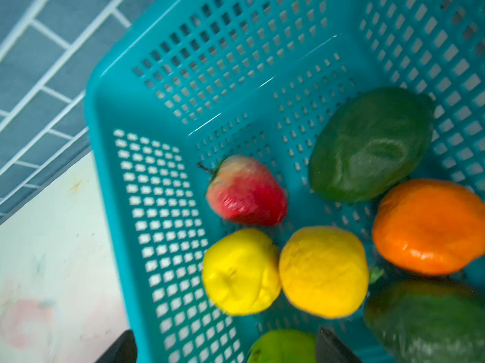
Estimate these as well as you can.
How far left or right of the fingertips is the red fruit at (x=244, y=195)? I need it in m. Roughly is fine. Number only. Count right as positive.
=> 0.02
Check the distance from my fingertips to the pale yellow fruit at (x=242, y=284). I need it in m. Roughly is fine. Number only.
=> 0.08
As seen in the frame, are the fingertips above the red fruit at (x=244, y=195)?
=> no
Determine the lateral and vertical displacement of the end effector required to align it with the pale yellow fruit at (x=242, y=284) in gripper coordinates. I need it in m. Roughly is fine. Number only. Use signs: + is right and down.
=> 0.02, 0.04
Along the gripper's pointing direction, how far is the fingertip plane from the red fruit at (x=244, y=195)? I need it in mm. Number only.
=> 117
